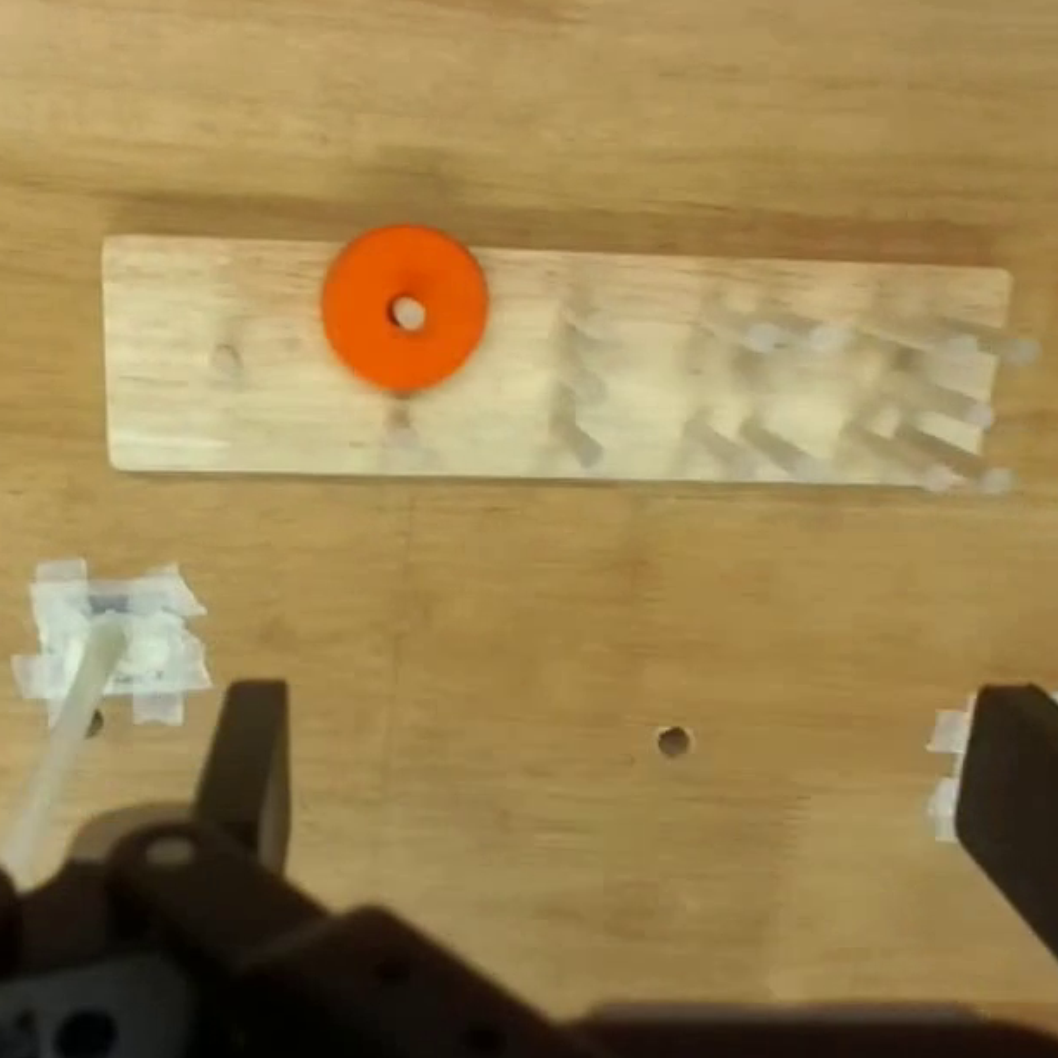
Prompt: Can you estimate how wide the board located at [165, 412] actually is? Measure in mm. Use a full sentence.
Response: The real-world width of the board located at [165, 412] is close to 54 millimetres.

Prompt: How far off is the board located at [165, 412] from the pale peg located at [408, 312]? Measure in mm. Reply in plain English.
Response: Straight-line distance, the pale peg located at [408, 312] to the board located at [165, 412]: 61 millimetres.

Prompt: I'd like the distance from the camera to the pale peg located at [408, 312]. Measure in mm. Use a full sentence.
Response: In camera coordinates, the pale peg located at [408, 312] has a depth of 291 millimetres.

